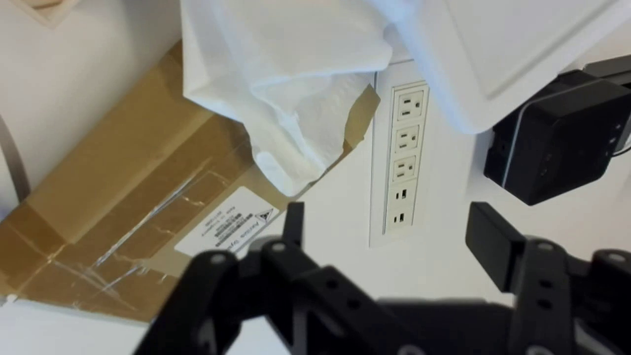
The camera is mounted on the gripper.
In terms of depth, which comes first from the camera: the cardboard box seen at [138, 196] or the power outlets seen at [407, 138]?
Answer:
The cardboard box.
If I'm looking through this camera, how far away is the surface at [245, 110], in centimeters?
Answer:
Roughly 24 cm.
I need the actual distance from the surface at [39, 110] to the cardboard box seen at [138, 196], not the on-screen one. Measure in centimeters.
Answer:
Roughly 9 cm.
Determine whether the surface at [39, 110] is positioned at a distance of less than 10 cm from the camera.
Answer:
No.
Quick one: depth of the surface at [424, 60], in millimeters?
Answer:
Roughly 209 mm.
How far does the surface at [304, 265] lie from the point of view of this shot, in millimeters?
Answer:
Roughly 108 mm.
